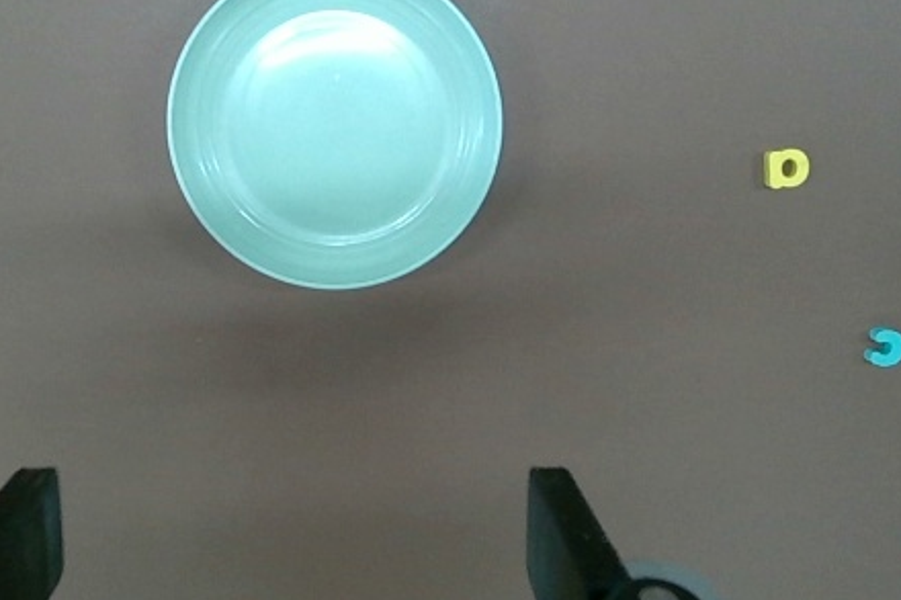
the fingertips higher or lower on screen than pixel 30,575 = higher
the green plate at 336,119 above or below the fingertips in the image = above
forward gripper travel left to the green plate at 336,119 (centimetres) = 33.2
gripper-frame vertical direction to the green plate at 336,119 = up
